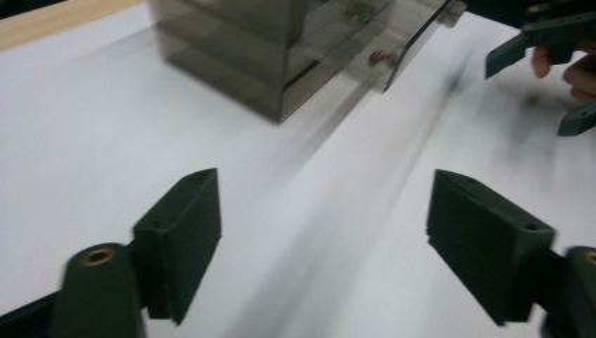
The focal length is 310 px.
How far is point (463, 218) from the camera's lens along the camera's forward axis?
8.3 centimetres

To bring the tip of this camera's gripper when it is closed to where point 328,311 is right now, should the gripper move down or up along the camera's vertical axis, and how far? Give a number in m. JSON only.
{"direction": "down", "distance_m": 0.072}

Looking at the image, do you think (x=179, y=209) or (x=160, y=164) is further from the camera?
(x=160, y=164)

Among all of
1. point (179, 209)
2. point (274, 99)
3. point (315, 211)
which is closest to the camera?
point (179, 209)

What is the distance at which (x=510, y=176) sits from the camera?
252mm

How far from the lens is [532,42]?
0.858ft

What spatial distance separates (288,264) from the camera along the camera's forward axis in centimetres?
18.3

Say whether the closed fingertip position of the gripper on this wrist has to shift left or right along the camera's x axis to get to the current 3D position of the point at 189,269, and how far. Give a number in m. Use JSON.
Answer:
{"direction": "left", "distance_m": 0.037}

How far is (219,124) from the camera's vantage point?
0.24 metres

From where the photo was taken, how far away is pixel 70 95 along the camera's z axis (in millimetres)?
241

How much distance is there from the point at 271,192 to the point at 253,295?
2.72 inches

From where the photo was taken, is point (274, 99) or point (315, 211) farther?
point (274, 99)

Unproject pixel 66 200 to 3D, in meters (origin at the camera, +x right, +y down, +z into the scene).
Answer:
(-0.143, 0.019, 0.187)

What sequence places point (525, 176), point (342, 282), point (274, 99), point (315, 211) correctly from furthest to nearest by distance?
point (525, 176) → point (274, 99) → point (315, 211) → point (342, 282)

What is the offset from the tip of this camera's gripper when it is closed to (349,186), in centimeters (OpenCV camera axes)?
(2.8, 0.5, 11.0)

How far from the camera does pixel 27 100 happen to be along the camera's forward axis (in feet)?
0.76

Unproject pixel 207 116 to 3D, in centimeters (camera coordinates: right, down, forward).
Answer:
(-7.4, -4.3, 24.7)

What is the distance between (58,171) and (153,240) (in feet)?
0.61

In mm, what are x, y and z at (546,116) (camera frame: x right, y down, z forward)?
(255, -55, 311)

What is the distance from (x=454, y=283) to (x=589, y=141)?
23.5 cm

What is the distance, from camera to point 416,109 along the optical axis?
0.29m

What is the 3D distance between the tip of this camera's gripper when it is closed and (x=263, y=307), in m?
0.09

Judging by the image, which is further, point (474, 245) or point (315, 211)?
point (315, 211)

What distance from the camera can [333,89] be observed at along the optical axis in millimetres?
292

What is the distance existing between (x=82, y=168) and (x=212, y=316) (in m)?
0.13

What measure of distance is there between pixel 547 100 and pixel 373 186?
0.25 metres

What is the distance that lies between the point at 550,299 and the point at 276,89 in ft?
0.63
